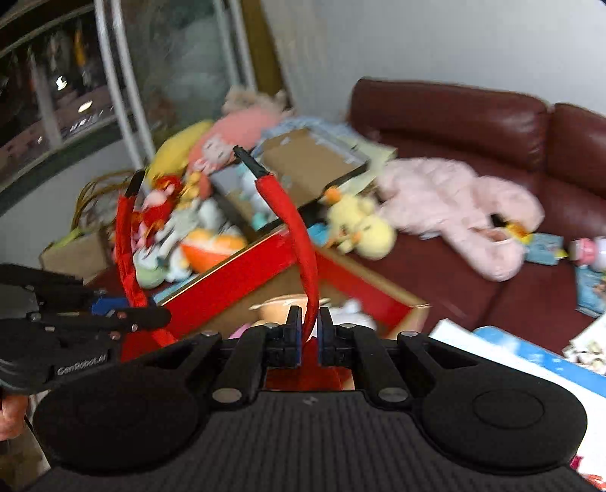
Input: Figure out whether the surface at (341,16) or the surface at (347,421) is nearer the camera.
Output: the surface at (347,421)
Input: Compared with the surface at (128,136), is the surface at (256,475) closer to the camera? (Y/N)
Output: Y
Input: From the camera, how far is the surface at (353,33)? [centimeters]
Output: 116.2 cm
